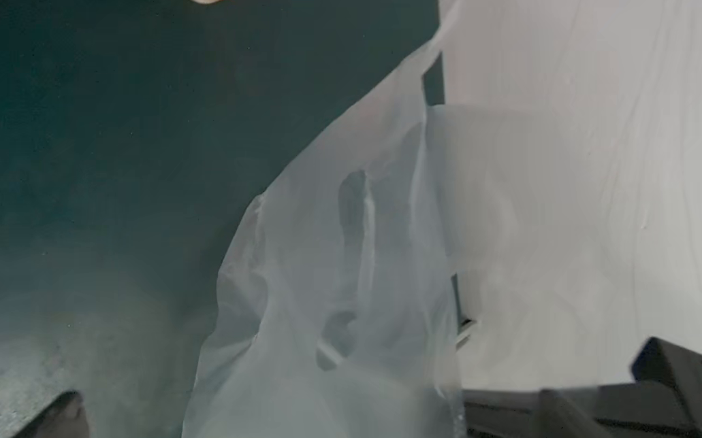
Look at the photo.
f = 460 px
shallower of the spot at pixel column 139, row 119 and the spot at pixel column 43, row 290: the spot at pixel column 43, row 290
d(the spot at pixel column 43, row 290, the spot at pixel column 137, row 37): 17.4 centimeters
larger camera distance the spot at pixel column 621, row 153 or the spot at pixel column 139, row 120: the spot at pixel column 621, row 153
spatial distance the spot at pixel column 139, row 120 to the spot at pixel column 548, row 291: 58.6 centimeters
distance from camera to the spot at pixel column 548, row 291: 68.5 centimeters
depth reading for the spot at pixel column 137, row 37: 31.1 centimeters
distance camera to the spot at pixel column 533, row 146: 66.0 centimeters
